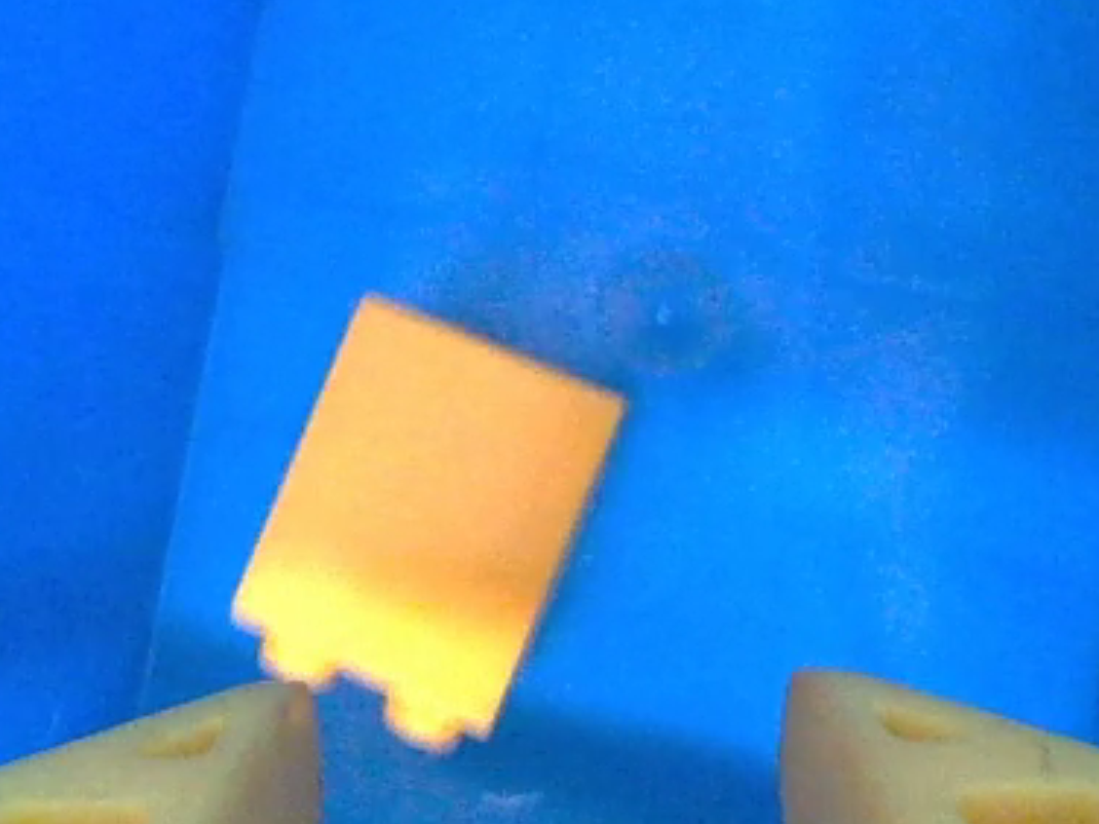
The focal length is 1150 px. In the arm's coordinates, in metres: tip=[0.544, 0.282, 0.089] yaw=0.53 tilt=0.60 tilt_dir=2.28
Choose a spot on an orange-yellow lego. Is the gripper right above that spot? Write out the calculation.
Orange-yellow lego: at (439, 480)
Where the gripper would land: (602, 634)
Gap right in the picture ~ -0.015 m
Gap up in the picture ~ 0.020 m
Picture right, in the arm's axes = (cos(yaw), sin(yaw)) = (cos(0.53), sin(0.53)) = (0.863, 0.506)
Picture up, in the arm's axes = (-sin(yaw), cos(yaw)) = (-0.506, 0.863)
Move = gap right * picture right + gap up * picture up = -0.015 * (0.863, 0.506) + 0.020 * (-0.506, 0.863) = (-0.023, 0.010) m
Goal = tip + move = (0.544, 0.282) + (-0.023, 0.010) = (0.521, 0.292) m
Distance to move = sqrt((-0.023)**2 + 0.010**2) = 0.025 m
Lined up (within 0.02 m)? 0.025 >= 0.02, so no
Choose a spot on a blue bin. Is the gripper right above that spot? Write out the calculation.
Blue bin: at (895, 27)
Where the gripper would land: (602, 634)
Gap right in the picture ~ 0.042 m
Gap up in the picture ~ 0.079 m
Picture right, in the arm's axes = (cos(yaw), sin(yaw)) = (cos(0.53), sin(0.53)) = (0.863, 0.506)
Picture up, in the arm's axes = (-sin(yaw), cos(yaw)) = (-0.506, 0.863)
Move = gap right * picture right + gap up * picture up = 0.042 * (0.863, 0.506) + 0.079 * (-0.506, 0.863) = (-0.004, 0.089) m
Goal = tip + move = (0.544, 0.282) + (-0.004, 0.089) = (0.540, 0.371) m
Distance to move = sqrt((-0.004)**2 + 0.089**2) = 0.089 m
Lined up (within 0.02 m)? 0.089 >= 0.02, so no
